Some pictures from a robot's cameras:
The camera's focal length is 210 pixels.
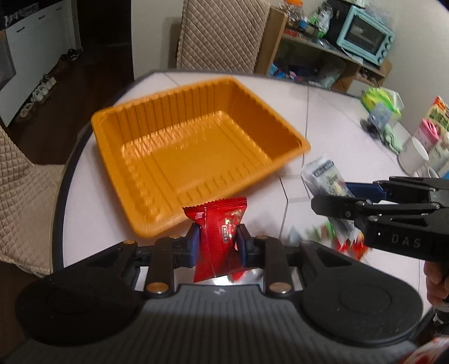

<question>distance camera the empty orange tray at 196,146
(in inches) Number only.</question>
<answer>13.7</answer>
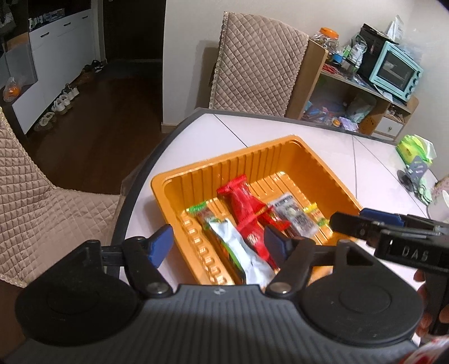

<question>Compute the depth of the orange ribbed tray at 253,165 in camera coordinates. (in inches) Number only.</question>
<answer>13.3</answer>
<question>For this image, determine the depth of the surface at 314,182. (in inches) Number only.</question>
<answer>13.5</answer>
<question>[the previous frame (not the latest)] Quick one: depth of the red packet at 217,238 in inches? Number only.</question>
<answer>5.6</answer>
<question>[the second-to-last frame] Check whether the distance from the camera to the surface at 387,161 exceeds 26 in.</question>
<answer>no</answer>
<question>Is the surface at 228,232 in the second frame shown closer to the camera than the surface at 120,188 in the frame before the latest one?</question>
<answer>no</answer>
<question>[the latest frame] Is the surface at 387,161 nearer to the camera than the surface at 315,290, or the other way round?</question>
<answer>surface at 315,290</answer>
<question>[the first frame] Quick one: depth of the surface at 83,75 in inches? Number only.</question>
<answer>67.3</answer>
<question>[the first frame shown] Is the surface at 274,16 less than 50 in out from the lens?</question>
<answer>yes</answer>
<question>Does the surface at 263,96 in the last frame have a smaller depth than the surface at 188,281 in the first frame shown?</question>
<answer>no</answer>
